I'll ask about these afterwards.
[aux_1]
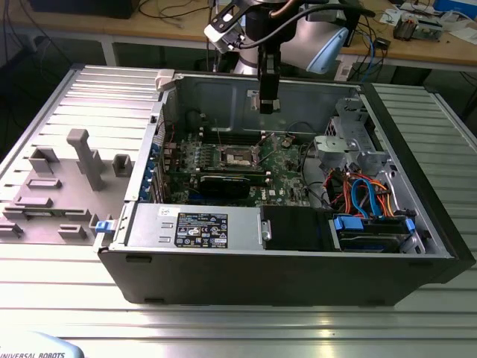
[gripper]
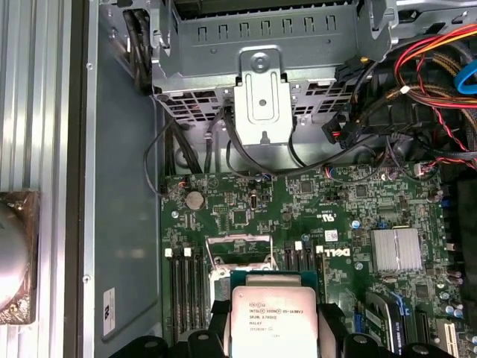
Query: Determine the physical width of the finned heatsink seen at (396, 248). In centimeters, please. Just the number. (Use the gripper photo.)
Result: 4.8
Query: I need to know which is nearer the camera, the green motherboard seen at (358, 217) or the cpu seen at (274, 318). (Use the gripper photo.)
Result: cpu
